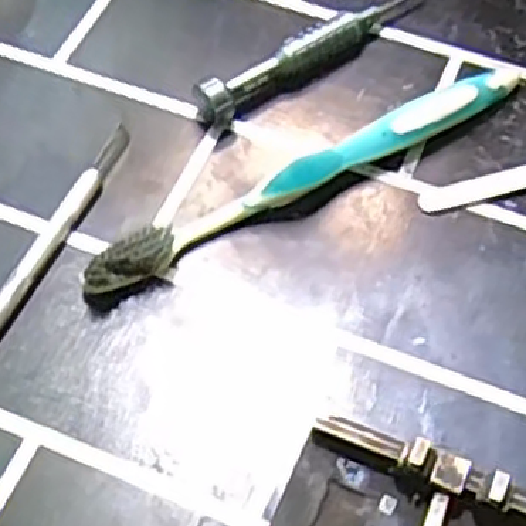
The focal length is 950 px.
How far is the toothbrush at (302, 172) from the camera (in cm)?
35.1
